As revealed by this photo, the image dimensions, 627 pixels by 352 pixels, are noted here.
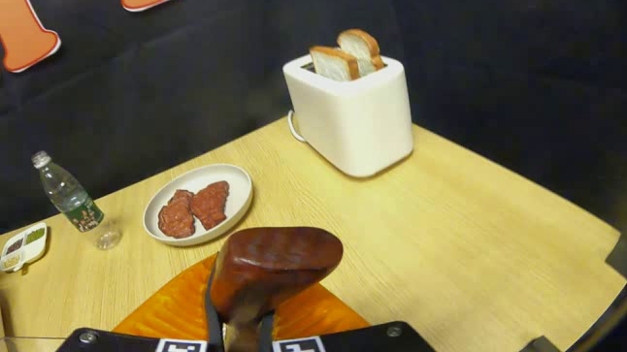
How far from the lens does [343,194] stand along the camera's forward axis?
0.444 meters

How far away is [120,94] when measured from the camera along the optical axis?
20.75 inches

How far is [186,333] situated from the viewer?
0.082 meters

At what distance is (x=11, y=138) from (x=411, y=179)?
0.809m

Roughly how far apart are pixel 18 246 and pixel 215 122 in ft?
1.941

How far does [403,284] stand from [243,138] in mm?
498

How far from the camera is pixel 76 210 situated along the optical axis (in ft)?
1.266

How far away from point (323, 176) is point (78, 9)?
0.586m

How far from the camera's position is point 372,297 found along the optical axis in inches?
11.87

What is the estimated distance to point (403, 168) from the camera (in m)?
0.453

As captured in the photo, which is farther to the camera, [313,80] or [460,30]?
[460,30]

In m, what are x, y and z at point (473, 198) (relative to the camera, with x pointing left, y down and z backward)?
(-0.206, 0.042, -0.364)

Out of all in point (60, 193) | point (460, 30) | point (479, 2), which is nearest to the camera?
point (60, 193)

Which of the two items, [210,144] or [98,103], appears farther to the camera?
[210,144]

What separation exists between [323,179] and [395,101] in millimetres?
174

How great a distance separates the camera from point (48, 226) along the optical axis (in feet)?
1.780

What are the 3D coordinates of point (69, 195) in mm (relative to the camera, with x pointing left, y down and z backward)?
(366, 54, -376)

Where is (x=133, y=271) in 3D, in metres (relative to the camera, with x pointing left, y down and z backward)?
(0.255, 0.178, -0.398)

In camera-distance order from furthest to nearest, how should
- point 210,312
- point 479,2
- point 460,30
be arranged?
point 460,30
point 479,2
point 210,312

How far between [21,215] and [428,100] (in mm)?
1151

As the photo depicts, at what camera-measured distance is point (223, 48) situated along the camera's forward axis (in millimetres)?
568

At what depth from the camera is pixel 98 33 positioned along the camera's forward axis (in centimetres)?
43.6

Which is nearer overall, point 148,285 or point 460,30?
point 148,285
